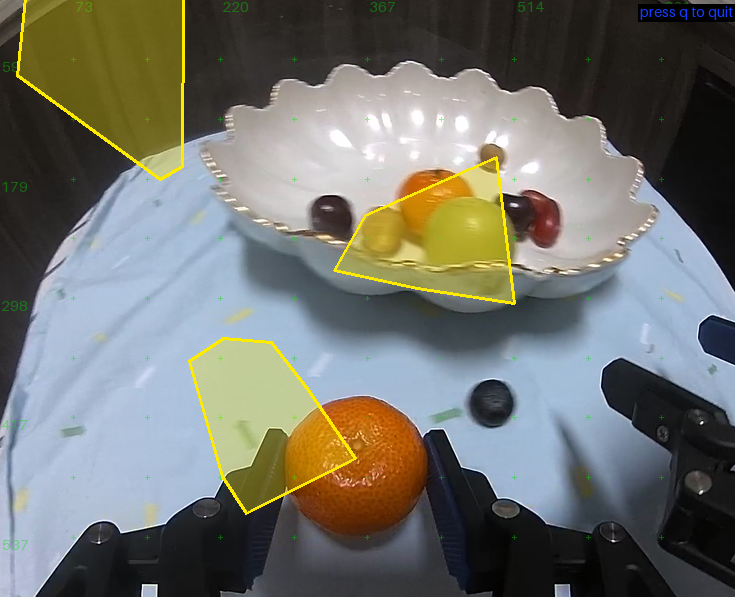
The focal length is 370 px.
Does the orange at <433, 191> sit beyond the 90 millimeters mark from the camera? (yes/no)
Yes

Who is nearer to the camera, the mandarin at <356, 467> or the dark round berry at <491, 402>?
Weighing the mandarin at <356, 467> against the dark round berry at <491, 402> for camera distance, the nearer is the mandarin.

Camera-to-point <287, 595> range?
The depth of point <287, 595> is 104 millimeters.

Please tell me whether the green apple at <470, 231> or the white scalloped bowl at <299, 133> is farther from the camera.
When the green apple at <470, 231> and the white scalloped bowl at <299, 133> are compared by camera distance, the farther is the white scalloped bowl.

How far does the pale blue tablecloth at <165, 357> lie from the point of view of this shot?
The estimated depth of the pale blue tablecloth at <165, 357> from the camera is 176 millimeters.

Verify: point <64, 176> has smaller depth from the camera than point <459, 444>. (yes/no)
No

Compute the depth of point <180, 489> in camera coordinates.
Looking through the camera, point <180, 489> is about 131 millimeters away.

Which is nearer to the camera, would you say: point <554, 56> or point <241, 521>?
In this photo, of point <554, 56> and point <241, 521>, the one closer to the camera is point <241, 521>.

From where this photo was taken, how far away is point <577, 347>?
Point <577, 347> appears at a camera distance of 178 millimeters.

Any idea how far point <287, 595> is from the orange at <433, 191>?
Measured in 3D, the distance from point <287, 595> to the orange at <433, 191> is 209 millimeters.

